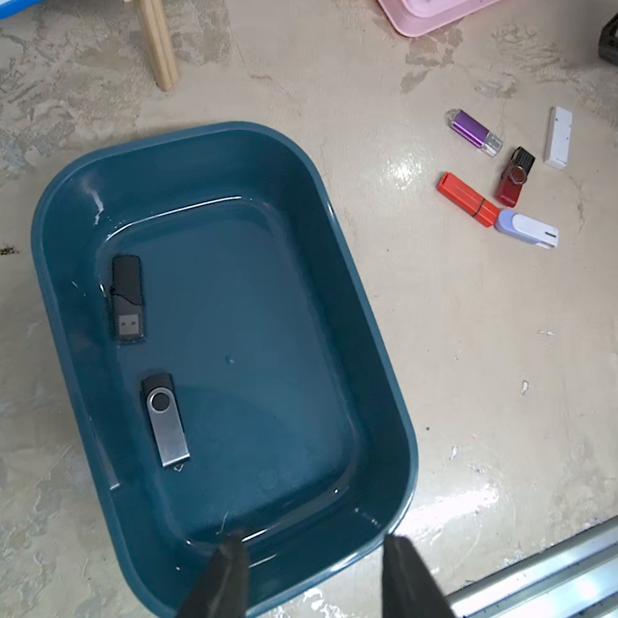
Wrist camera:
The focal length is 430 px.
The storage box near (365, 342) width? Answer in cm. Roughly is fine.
The storage box near (365, 342) measures 16 cm across.

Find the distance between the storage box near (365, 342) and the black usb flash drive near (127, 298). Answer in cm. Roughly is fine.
The 3D distance between the storage box near (365, 342) and the black usb flash drive near (127, 298) comes to 15 cm.

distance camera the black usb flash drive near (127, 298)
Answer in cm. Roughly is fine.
In camera coordinates, the black usb flash drive near (127, 298) has a depth of 28 cm.

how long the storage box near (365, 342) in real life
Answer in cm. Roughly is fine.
A ruler laid along the storage box near (365, 342) would read about 24 cm.

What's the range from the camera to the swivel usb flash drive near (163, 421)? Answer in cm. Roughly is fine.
From the viewpoint of this photo, the swivel usb flash drive near (163, 421) is 27 cm away.

